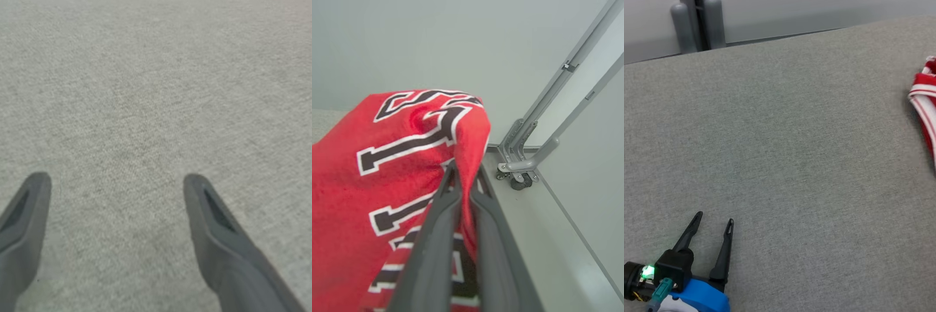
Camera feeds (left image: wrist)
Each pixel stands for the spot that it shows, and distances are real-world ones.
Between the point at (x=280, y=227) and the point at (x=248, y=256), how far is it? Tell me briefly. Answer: Roughly 2.4 in in a straight line.
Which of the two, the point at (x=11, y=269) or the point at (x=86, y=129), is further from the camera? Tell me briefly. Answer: The point at (x=86, y=129) sits farther back.
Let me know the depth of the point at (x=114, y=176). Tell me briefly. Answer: Around 5.3 in.
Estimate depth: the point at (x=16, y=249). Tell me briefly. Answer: 3.0 in, roughly.
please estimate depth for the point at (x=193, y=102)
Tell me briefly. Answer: 7.0 in from the camera.
